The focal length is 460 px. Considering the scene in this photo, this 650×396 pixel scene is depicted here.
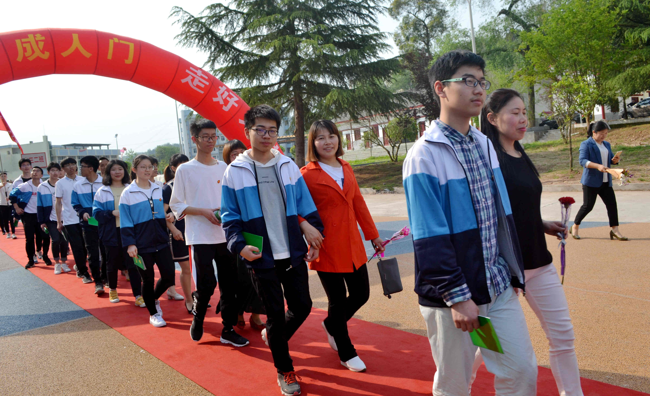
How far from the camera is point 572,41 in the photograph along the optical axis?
17.3 meters

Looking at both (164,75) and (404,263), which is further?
(164,75)

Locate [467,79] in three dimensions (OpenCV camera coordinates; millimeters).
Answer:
(631, -526, 2021)

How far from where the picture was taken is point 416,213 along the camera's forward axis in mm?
1908

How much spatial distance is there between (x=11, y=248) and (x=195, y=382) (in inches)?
475

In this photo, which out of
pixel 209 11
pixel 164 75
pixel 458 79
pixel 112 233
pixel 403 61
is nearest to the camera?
pixel 458 79

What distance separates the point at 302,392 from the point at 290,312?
542mm

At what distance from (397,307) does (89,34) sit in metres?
6.52

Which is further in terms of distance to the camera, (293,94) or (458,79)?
(293,94)

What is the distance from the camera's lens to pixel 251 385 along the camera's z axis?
10.8 feet

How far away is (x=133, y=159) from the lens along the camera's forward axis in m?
5.50

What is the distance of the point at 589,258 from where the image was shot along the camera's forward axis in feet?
19.9

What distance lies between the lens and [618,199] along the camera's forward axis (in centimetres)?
1099

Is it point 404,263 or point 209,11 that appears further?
point 209,11

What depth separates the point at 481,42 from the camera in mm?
35375

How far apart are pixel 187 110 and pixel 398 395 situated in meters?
41.9

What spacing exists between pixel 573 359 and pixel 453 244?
3.85 ft

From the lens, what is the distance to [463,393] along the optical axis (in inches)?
78.7

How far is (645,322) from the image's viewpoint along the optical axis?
3.80 m

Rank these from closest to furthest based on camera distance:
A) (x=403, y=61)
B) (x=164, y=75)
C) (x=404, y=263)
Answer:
(x=404, y=263)
(x=164, y=75)
(x=403, y=61)

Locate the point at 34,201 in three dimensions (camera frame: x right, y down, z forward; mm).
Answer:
(-5909, 69, 9258)

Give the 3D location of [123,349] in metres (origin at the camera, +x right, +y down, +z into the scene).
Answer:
(-1.86, 1.40, 4.21)

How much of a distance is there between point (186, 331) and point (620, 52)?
939 inches
